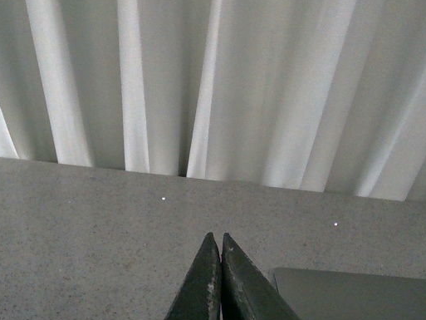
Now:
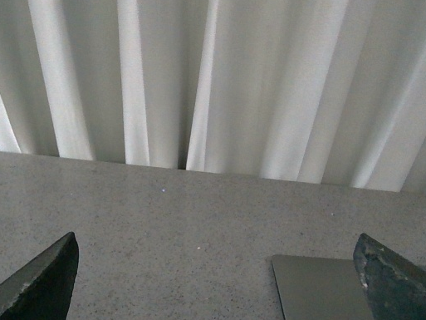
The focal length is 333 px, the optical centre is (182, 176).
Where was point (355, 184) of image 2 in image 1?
[359, 193]
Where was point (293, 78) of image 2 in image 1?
[297, 85]
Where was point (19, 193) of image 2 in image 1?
[16, 200]
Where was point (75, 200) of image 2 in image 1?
[73, 208]
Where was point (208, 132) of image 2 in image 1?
[209, 139]
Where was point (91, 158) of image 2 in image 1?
[90, 164]
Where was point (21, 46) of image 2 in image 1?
[19, 50]
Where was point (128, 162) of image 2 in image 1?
[127, 169]
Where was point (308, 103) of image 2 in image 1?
[312, 110]
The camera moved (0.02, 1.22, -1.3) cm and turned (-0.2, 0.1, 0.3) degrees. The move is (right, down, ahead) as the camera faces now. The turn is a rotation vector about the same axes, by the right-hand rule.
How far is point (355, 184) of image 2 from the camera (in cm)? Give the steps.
Match in image 1: (359, 193)
Lens distortion: small
Without the rotation = (359, 193) rotated by (0.2, -0.1, -0.3) degrees = (358, 191)
Shift in y = 191 - 184 = 7 px, too small to triangulate
Depth ≈ 67.5 cm
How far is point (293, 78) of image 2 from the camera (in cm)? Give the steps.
Match in image 1: (297, 85)
Lens distortion: small
Without the rotation = (297, 85) rotated by (0.2, -0.1, -0.3) degrees = (296, 83)
Shift in y = 83 - 78 = 5 px, too small to triangulate
Depth ≈ 56.6 cm
